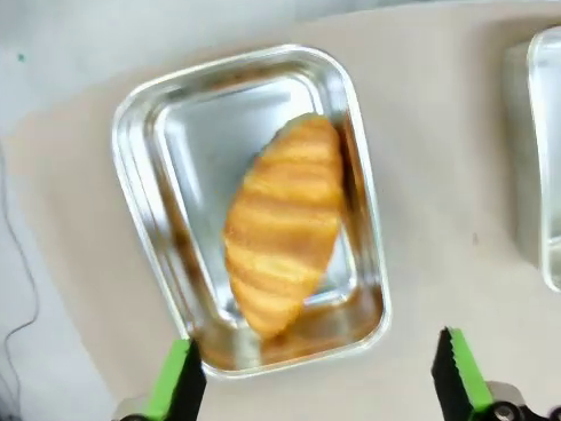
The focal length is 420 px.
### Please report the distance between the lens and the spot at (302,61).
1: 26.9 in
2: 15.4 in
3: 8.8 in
3

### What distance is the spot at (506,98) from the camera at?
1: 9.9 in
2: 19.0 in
1

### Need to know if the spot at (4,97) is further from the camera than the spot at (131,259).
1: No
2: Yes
2

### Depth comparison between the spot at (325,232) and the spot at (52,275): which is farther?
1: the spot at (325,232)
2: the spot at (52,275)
2

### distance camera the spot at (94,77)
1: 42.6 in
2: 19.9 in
1

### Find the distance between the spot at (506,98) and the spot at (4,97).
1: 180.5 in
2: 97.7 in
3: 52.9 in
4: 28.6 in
3

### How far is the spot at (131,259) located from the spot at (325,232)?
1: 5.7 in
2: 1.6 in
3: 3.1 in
1

